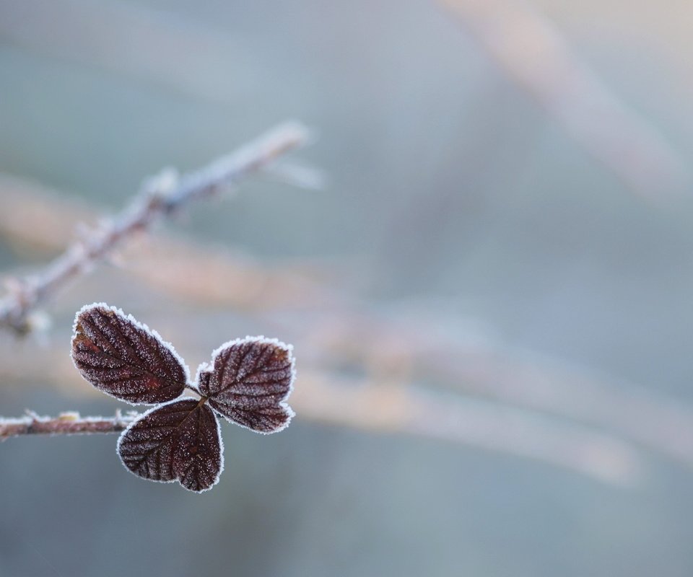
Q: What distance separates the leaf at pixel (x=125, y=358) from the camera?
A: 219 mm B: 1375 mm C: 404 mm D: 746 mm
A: A
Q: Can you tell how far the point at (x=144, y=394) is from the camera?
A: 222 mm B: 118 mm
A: A
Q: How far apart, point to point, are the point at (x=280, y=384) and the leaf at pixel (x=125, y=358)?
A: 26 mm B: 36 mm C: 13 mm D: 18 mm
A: B
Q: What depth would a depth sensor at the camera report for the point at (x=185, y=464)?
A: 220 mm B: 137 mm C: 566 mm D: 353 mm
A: A
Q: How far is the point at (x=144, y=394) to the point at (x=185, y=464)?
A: 19 mm.
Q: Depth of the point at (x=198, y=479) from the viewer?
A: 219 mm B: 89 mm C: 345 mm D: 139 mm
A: A
